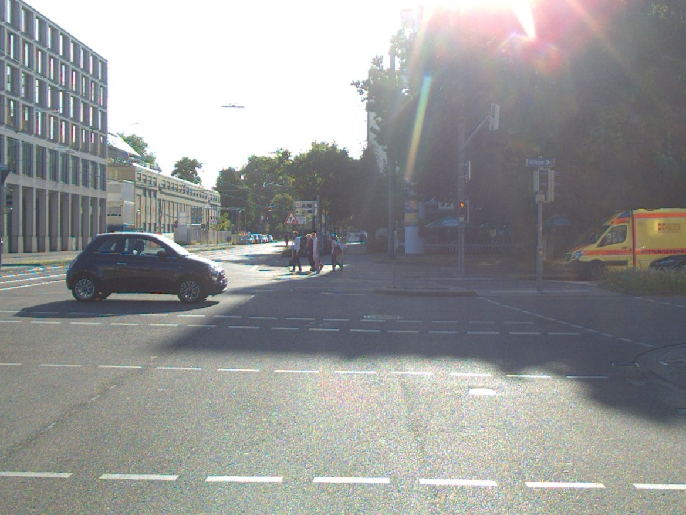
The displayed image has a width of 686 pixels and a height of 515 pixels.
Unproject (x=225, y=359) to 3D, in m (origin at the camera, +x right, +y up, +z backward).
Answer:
(-1.51, -1.26, -12.32)

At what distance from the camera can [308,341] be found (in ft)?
47.9

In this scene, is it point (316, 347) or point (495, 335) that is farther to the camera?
point (495, 335)

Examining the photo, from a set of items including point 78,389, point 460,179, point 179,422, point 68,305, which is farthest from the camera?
point 460,179

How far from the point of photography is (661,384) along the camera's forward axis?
10.6 meters

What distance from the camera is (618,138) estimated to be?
138 feet

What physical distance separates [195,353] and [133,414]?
438 cm

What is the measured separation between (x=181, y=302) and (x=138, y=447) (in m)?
14.6

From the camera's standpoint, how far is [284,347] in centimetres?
1368

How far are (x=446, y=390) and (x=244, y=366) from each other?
2.79 m

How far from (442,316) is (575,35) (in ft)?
88.1

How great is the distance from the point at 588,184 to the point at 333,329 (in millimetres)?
32552

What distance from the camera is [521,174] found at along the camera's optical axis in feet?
143

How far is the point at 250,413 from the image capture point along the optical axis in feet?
28.3

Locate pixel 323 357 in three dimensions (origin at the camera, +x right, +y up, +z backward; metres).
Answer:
(-0.25, -1.26, -12.68)

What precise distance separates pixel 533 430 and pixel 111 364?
18.7 feet

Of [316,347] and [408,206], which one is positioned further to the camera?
[408,206]

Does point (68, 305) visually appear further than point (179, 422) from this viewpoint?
Yes

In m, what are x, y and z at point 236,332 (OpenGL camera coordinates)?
(-1.73, -1.17, -15.55)

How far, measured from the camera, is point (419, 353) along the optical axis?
13.2 meters

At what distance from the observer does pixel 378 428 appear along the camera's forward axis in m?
7.94

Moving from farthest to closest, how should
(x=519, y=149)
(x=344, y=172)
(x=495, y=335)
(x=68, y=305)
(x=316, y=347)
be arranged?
1. (x=344, y=172)
2. (x=519, y=149)
3. (x=68, y=305)
4. (x=495, y=335)
5. (x=316, y=347)

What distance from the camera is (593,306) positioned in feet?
68.7
